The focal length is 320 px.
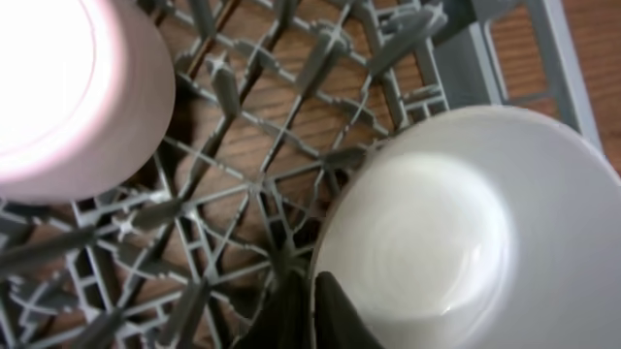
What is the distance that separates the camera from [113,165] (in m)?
0.140

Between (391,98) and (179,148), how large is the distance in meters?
0.150

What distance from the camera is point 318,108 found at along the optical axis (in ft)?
0.736

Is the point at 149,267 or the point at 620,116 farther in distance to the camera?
the point at 620,116

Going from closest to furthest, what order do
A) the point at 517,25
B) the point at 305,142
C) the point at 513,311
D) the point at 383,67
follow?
the point at 513,311 < the point at 383,67 < the point at 305,142 < the point at 517,25

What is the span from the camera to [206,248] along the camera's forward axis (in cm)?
19.5

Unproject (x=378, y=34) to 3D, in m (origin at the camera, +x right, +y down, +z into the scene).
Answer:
(0.050, -0.098, 0.222)

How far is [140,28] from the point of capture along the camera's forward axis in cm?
13.6

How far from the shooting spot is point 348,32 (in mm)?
234

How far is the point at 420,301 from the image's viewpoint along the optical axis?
0.121 metres

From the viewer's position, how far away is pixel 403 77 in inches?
9.43

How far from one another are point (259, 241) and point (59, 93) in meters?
0.132

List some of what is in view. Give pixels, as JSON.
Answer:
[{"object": "grey bowl", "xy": [456, 223]}]

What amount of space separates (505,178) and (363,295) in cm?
6.9

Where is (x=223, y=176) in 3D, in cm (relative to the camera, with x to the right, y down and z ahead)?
(-5.6, 0.3, 20.9)

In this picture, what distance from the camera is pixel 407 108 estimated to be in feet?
0.720

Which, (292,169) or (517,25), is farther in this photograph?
(517,25)

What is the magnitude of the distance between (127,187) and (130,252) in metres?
0.038
